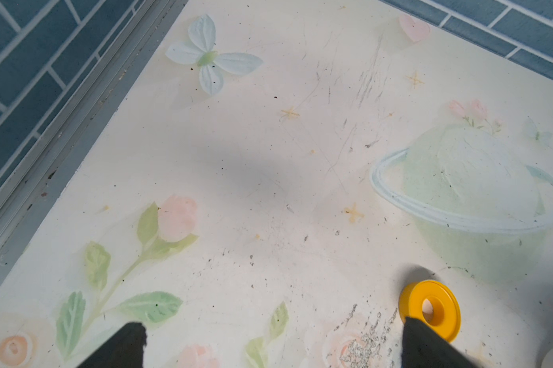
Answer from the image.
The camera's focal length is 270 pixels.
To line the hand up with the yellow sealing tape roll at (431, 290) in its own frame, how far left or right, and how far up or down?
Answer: Right 16.6 centimeters; down 13.7 centimeters.
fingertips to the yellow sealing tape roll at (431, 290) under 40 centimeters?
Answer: Yes.
